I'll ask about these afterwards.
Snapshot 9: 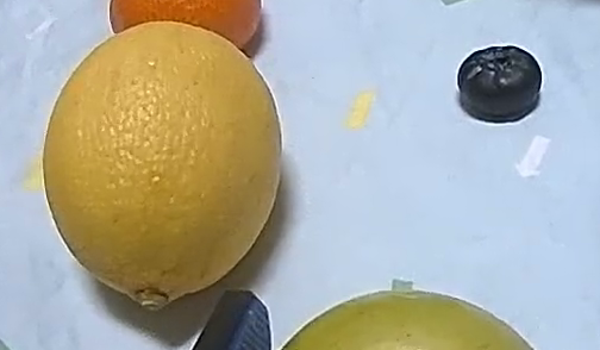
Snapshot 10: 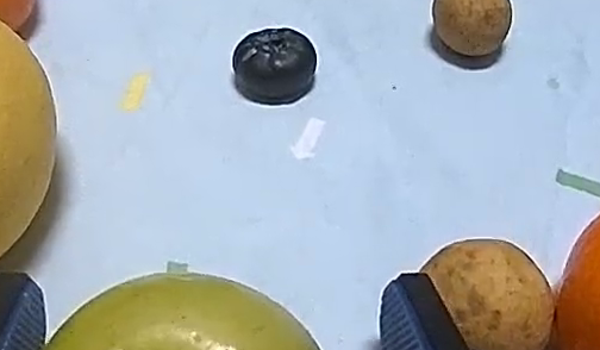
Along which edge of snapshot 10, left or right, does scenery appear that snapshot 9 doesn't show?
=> Right
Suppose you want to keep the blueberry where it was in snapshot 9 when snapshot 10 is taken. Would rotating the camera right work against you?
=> Yes
